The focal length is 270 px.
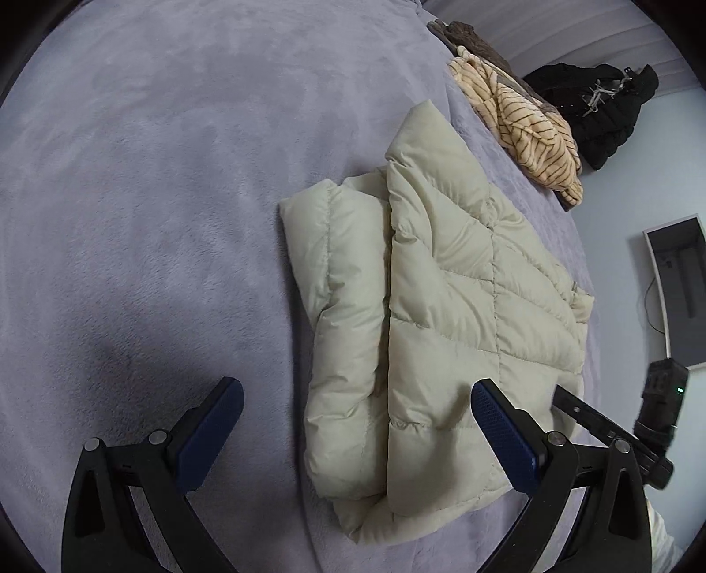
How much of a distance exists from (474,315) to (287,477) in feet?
0.413

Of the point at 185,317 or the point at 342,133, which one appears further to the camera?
the point at 342,133

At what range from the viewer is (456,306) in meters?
0.125

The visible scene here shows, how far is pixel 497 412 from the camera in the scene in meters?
0.086

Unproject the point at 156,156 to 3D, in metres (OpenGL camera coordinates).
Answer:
(-0.102, 0.074, -0.097)

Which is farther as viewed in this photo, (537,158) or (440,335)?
(537,158)

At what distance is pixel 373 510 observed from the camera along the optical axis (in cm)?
10.2

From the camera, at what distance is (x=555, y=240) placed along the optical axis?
442mm

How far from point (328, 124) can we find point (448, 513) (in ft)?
0.803

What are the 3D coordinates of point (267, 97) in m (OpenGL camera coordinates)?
(-0.058, 0.136, -0.136)

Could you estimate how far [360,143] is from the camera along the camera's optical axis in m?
0.178

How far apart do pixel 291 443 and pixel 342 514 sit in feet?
0.148

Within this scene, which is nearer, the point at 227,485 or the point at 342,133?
the point at 227,485

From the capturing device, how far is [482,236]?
5.93 inches

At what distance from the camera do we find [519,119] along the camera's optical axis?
0.366 meters

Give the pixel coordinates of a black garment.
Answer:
[595,115]

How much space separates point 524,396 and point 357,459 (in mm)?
126

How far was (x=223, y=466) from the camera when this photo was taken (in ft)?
0.310
